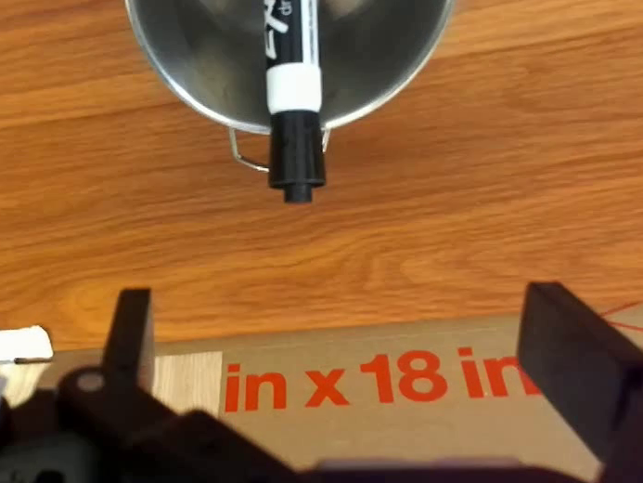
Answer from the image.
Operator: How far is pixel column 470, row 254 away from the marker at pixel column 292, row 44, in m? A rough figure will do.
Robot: Approx. 0.18 m
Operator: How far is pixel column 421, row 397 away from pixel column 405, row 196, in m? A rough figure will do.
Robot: Approx. 0.10 m
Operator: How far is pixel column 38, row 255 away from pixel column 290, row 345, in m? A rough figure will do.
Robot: Approx. 0.14 m
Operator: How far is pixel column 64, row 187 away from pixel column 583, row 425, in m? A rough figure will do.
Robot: Approx. 0.24 m
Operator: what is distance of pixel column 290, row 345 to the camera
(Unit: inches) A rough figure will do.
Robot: Approx. 15 in
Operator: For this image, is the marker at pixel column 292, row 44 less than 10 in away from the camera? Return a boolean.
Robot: True
